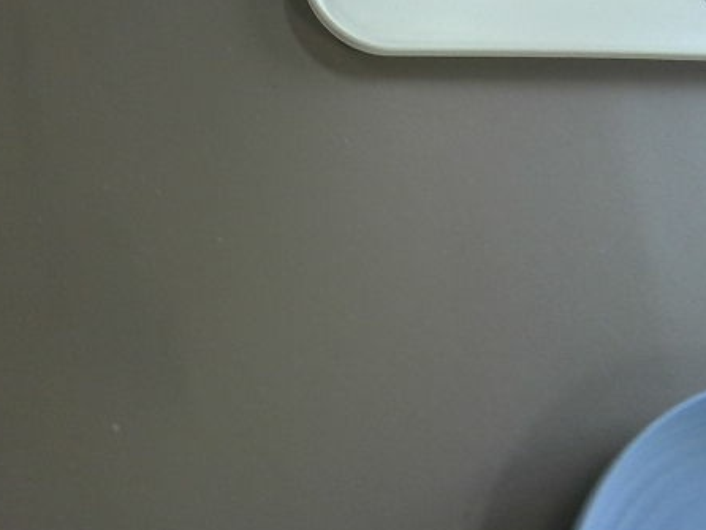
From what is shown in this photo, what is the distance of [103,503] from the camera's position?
25.0cm

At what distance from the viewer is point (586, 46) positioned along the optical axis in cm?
33.5

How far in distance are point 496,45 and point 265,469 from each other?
0.661 ft

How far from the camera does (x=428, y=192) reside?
0.304 m

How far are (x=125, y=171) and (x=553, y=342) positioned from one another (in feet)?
0.606

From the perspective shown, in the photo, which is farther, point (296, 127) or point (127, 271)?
point (296, 127)

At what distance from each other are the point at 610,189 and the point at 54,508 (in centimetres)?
25.7

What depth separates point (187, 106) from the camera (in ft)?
0.913

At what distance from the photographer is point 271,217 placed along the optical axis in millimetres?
282

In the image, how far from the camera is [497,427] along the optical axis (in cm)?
29.7

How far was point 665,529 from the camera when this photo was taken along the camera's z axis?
0.981 ft

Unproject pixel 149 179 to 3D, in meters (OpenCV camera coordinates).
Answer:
(-0.075, -0.032, 0.270)

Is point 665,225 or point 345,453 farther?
point 665,225

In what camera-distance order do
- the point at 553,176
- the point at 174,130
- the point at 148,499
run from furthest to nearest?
1. the point at 553,176
2. the point at 174,130
3. the point at 148,499

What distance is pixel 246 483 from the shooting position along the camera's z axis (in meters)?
0.265

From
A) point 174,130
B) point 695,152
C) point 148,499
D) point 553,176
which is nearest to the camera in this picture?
point 148,499

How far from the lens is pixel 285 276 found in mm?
281

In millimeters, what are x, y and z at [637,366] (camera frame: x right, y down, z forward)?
(123, 44, 321)

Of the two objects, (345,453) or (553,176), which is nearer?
(345,453)

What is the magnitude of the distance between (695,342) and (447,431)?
129 millimetres

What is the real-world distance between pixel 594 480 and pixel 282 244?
160mm

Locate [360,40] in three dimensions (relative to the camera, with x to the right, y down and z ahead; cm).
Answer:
(0.3, -9.2, 29.8)

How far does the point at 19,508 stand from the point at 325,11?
21.4 cm
